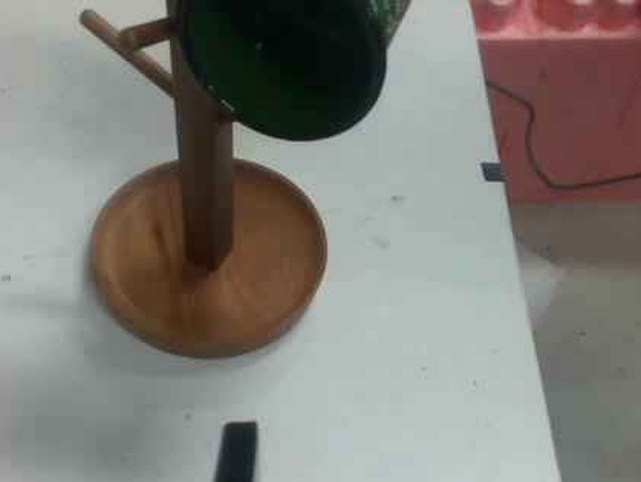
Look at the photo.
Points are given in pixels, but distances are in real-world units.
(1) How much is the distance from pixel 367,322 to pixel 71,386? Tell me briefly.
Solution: Around 18.6 centimeters, point to point.
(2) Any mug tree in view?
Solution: Yes.
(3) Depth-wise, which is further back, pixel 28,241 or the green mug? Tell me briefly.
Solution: It's pixel 28,241.
